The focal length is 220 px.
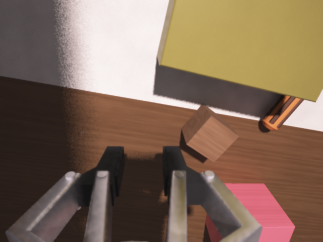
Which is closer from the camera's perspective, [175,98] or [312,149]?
[175,98]

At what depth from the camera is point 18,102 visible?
17.5 centimetres

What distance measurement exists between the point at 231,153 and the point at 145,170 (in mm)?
82

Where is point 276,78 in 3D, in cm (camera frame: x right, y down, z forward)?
(6.7, -2.4, 12.8)

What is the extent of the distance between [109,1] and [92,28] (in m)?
0.02

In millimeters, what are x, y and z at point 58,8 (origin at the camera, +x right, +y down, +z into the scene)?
(-70, -77, 151)

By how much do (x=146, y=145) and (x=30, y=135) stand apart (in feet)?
0.32

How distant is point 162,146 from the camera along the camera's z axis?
0.20m

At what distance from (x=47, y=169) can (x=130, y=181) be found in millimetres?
77

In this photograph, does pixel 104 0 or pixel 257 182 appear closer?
pixel 104 0

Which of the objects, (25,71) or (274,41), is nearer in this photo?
(274,41)

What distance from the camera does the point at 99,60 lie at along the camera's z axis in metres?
0.17

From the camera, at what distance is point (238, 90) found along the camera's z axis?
0.18 meters

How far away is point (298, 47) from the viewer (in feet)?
0.40

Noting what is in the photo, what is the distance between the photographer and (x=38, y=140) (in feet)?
0.62

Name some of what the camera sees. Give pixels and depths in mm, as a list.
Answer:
- block (208, 133): 163 mm

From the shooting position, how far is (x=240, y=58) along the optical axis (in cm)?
12.2

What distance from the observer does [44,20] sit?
153 millimetres
